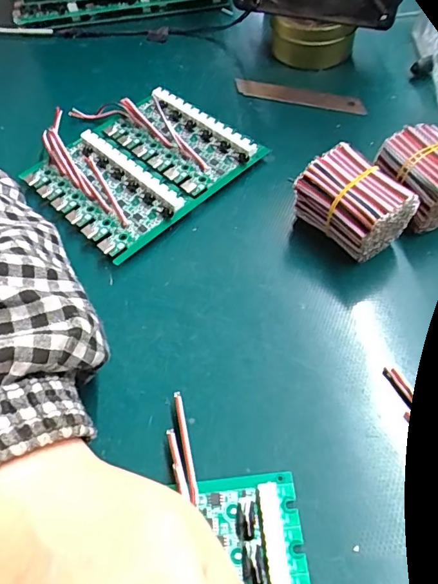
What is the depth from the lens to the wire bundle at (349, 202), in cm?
24.9
